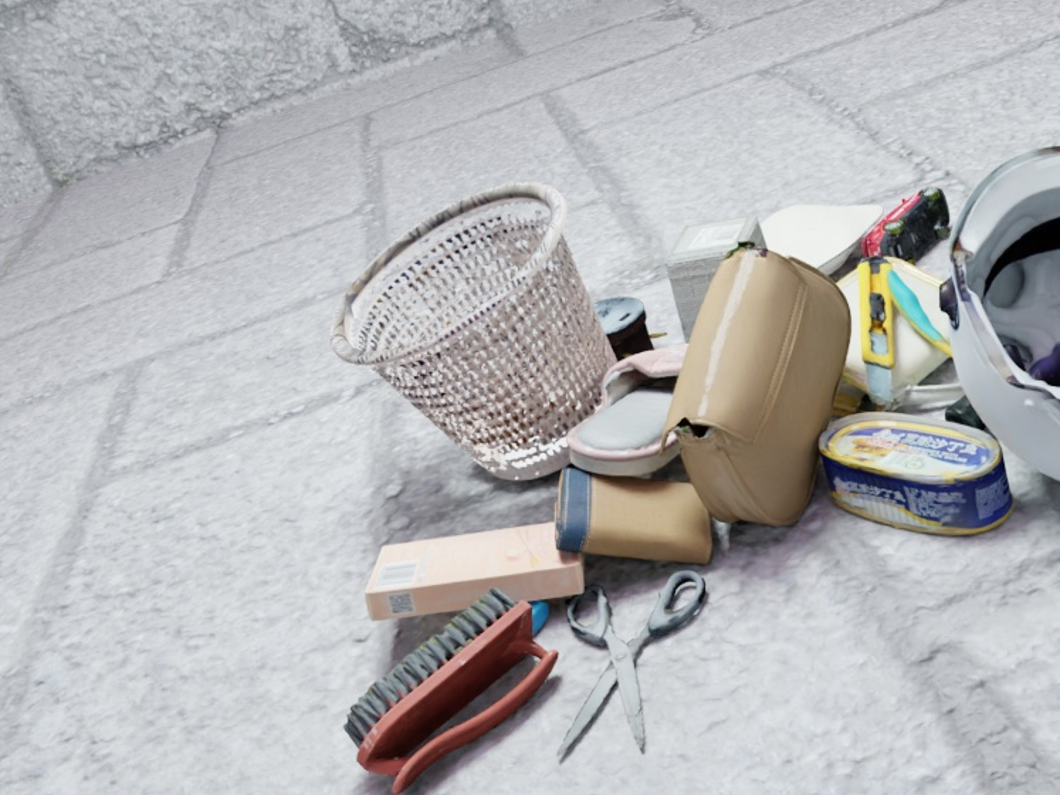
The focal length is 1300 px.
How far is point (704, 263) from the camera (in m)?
1.18
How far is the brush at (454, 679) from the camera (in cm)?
86.3
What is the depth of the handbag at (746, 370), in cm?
98.1
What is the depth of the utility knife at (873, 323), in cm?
107.1
